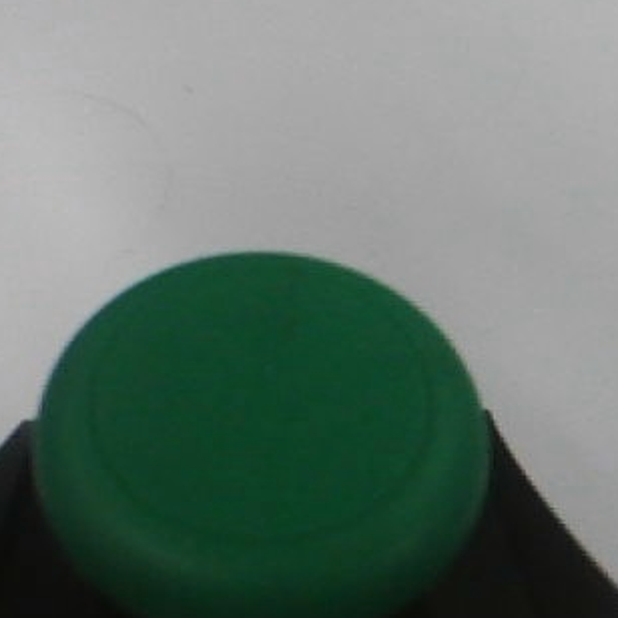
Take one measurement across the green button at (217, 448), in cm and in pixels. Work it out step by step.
Physical size ≈ 3.6 cm
Edges: (35, 448), (486, 448)
Size in the image = 486 - 35 = 451 px
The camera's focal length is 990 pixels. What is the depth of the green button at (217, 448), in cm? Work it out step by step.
Distance from the camera = focal length * physical size / size in the image = 990 * 3.6 / 451 = 7.9 cm
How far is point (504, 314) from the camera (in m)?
0.21
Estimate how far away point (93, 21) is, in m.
0.26
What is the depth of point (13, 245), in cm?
21.5
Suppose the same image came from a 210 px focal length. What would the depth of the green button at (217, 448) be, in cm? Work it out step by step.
Distance from the camera = focal length * physical size / size in the image = 210 * 3.6 / 451 = 1.7 cm
